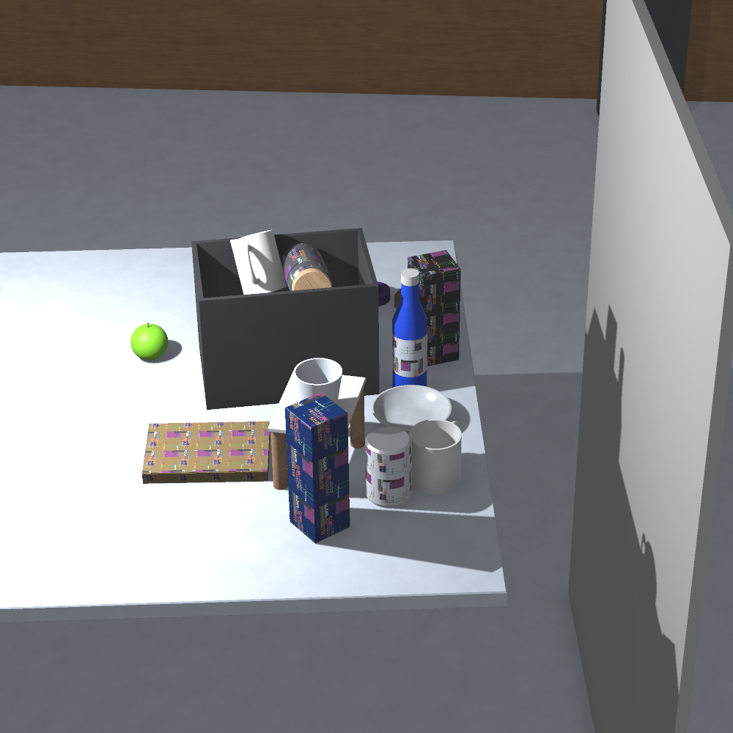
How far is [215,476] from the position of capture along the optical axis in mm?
2970

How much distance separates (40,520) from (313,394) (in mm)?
478

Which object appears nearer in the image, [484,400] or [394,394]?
[394,394]

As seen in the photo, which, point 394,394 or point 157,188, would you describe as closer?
point 394,394

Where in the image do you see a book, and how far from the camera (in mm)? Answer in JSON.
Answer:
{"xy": [207, 452], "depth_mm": 3010}

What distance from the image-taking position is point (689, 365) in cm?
270.4

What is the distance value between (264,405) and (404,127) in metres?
3.116

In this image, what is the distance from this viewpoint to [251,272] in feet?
10.204

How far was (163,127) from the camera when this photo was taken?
615.9 centimetres

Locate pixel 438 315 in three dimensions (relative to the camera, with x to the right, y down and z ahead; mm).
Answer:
(126, -89, 3199)

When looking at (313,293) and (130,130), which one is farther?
(130,130)

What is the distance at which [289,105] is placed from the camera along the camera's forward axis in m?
6.289

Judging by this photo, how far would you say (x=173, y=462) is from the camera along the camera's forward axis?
298.9 centimetres

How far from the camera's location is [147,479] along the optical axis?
9.746ft

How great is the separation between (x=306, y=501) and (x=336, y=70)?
3.709 m

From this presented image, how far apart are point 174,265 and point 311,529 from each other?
892 mm

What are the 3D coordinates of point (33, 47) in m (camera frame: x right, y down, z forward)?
(-1.157, -1.108, 6.356)

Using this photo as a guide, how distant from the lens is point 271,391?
10.317 feet

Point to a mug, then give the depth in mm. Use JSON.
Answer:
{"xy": [258, 263], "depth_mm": 3142}
